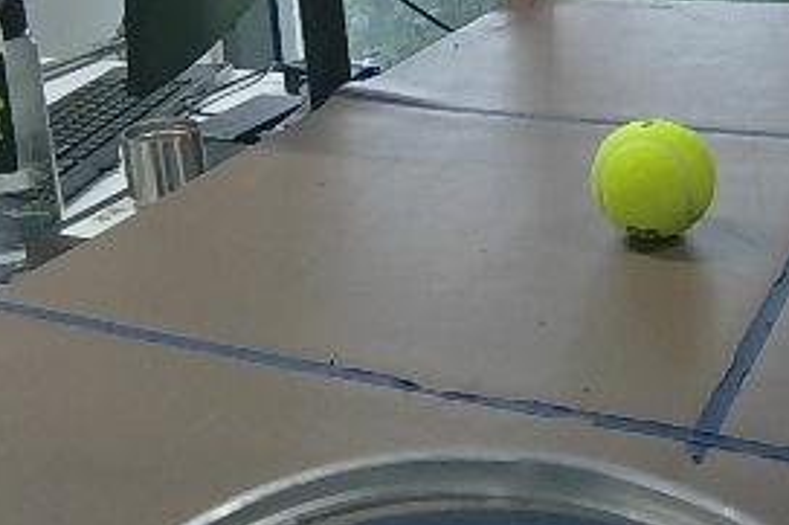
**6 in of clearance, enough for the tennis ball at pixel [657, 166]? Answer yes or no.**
Yes

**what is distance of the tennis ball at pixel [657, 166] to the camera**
About 73.0 cm

